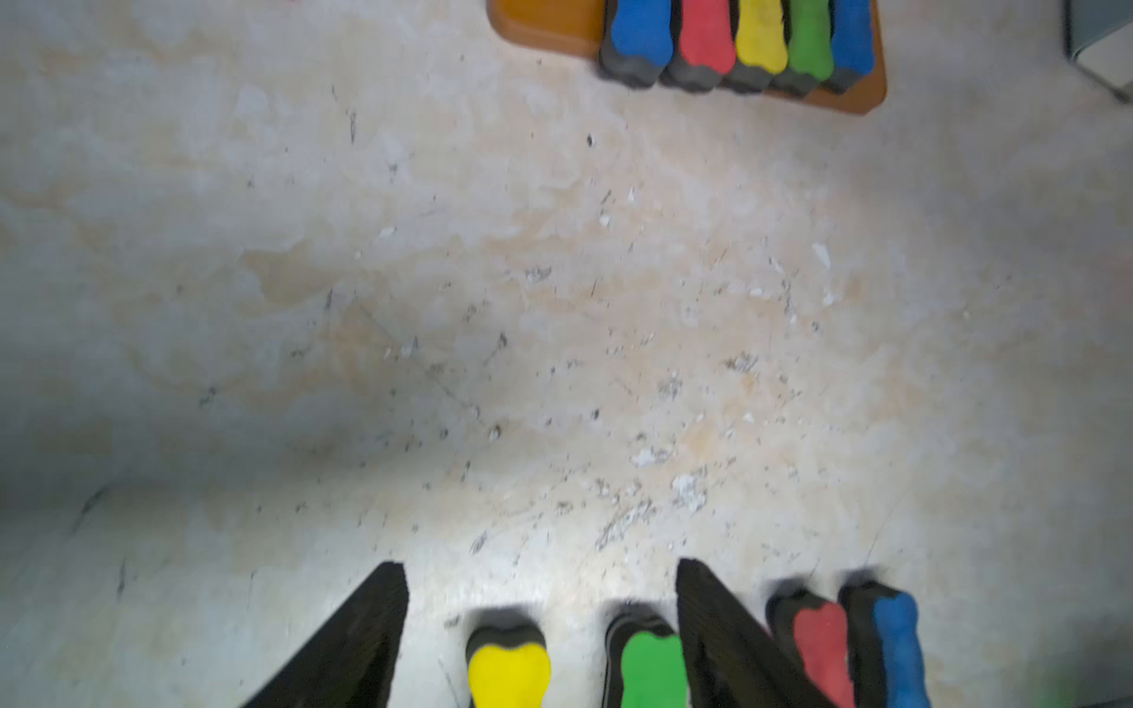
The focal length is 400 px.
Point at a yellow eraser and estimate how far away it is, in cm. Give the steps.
Position in the image: (510, 671)
Edge pixels: (468, 673), (550, 673)
Size in pixels = 550 - 468 = 82 px
Real size: about 3.7 cm
Depth = focal length * real size / size in pixels = 400 * 3.7 / 82 = 18.0 cm
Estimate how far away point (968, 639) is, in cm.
27.2
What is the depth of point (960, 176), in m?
0.323
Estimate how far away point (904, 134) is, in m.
0.311
